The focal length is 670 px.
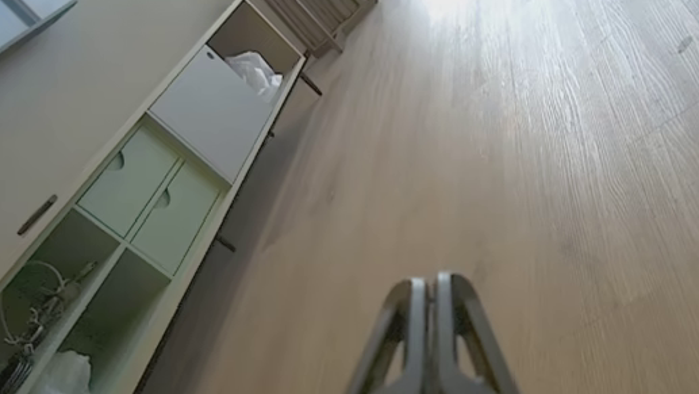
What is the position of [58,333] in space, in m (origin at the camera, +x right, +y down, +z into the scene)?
(-0.558, 0.264, 1.365)

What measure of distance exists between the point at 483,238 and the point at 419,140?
0.53 meters

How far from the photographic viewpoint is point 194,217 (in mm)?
1741

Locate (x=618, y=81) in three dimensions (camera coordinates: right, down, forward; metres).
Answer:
(0.438, -0.188, 1.044)

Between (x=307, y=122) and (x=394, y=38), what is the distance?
43.3 cm

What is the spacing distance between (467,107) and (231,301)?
30.50 inches

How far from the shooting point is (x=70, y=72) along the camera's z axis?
2129mm

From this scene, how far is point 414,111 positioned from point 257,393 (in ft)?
2.58

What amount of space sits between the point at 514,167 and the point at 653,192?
32.9cm

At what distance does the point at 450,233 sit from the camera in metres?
1.14

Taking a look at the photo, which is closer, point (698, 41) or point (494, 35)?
point (698, 41)

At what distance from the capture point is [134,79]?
7.559 ft

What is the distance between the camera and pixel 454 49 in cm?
178.8

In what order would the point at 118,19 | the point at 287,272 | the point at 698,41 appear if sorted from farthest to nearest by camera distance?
1. the point at 118,19
2. the point at 287,272
3. the point at 698,41

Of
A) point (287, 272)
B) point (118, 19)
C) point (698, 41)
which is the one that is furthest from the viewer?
point (118, 19)

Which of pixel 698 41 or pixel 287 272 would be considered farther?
pixel 287 272

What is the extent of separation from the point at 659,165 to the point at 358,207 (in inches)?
30.99

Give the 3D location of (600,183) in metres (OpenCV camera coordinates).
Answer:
(0.353, -0.019, 0.906)

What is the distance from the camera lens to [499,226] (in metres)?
1.03

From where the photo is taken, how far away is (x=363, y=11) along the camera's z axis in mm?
3035

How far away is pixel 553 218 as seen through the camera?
940mm

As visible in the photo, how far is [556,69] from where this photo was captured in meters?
1.24

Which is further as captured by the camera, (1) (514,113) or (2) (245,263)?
(2) (245,263)
